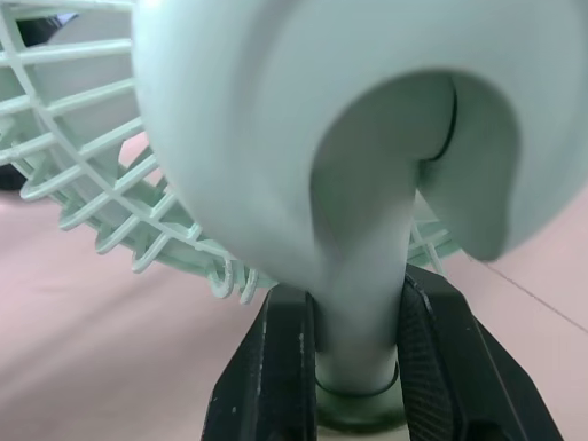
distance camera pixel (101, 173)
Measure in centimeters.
That's 7.9 centimeters.
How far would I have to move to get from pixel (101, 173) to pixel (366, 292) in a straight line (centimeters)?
Around 4.9 centimeters.
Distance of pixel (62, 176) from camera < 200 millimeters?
yes
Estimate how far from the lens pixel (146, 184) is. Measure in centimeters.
8.1 centimeters or so.
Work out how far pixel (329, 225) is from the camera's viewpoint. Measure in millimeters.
Estimated at 64 millimeters.
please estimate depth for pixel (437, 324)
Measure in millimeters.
Maybe 66 millimeters.
